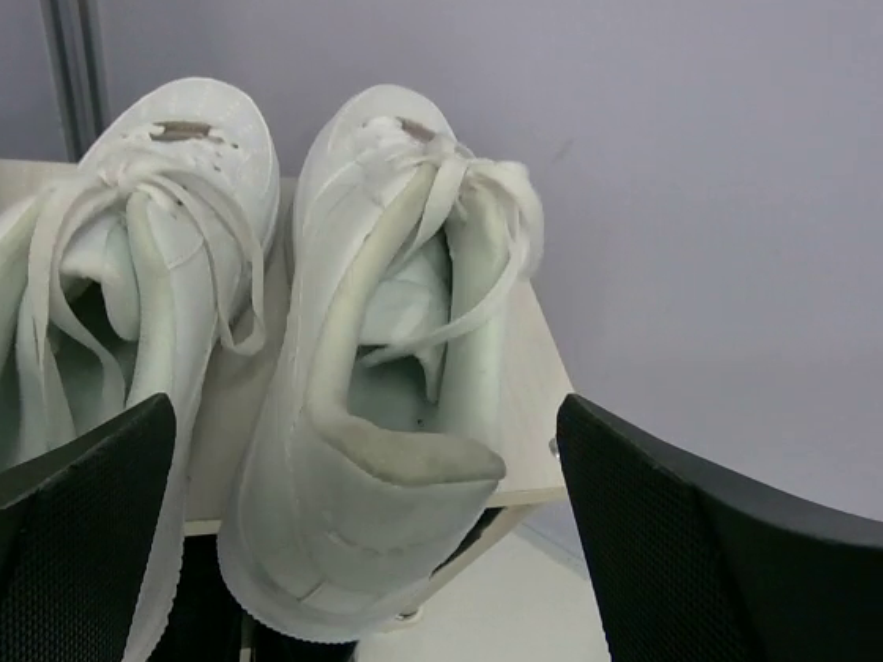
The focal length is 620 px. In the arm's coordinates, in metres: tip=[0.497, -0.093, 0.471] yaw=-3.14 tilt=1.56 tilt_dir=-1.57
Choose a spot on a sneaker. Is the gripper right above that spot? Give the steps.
Sneaker: pixel (372, 467)
Going straight down, the gripper lands at: (363, 421)
Error right in the image ≈ 0.002 m
Error up in the image ≈ -0.012 m
Image right, in the arm's axes = (cos(yaw), sin(yaw)) = (cos(-3.14), sin(-3.14)) = (-1.000, -0.002)
Image up, in the arm's axes = (-sin(yaw), cos(yaw)) = (0.002, -1.000)
Move = error right · image right + error up · image up = 0.002 · (-1.000, -0.002) + (-0.012) · (0.002, -1.000) = (-0.002, 0.012) m
Target = tip + move = (0.497, -0.093) + (-0.002, 0.012) = (0.495, -0.081) m
Length of the move = √((-0.002)² + 0.012²) = 0.012 m
Lined up (within 0.02 m)? 0.012 < 0.02, so yes
